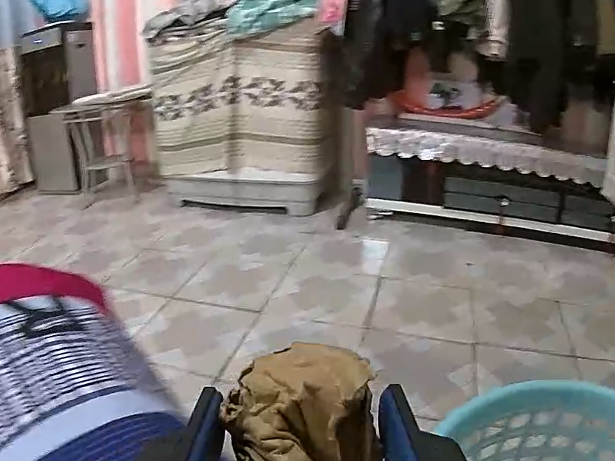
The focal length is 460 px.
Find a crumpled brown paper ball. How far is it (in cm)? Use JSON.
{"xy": [304, 439], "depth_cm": 10.3}
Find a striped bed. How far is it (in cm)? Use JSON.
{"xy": [25, 394], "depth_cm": 27.3}
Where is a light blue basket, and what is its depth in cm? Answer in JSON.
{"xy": [580, 459], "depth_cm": 30.8}
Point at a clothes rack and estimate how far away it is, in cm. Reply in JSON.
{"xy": [522, 0], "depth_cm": 125.6}
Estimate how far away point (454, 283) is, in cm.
145.4
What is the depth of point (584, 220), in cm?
166.6
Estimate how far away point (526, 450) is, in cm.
32.0
